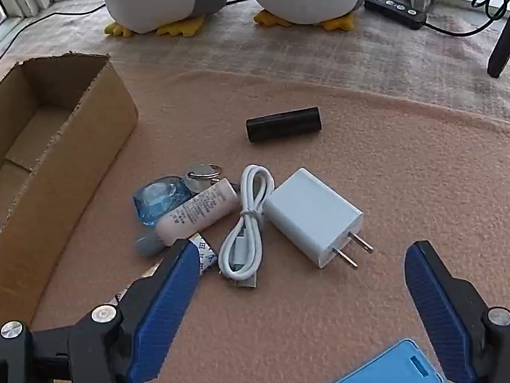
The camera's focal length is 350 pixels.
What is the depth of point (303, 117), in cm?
23.9
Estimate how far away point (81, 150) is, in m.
0.21
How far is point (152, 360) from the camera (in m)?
0.07
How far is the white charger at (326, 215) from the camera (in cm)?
19.0
